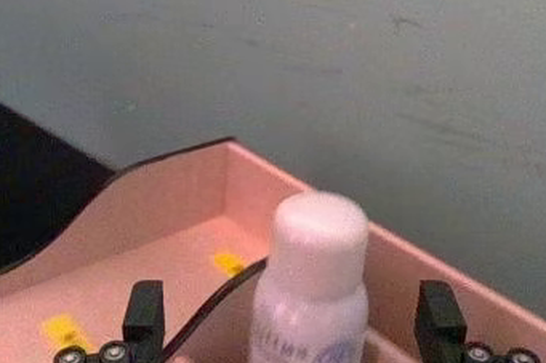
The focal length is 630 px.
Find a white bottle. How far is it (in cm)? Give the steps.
Position in the image: (309, 309)
Edge pixels: (253, 306), (368, 315)
Size in the image = √((368 − 253)² + (315 − 306)²) = 115 px
Physical size ≈ 4.3 cm
Depth = focal length × physical size / size in the image = 630 × 4.3 / 115 = 23.6 cm
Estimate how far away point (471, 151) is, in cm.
37.9
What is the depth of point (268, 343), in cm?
23.2
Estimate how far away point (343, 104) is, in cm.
43.5
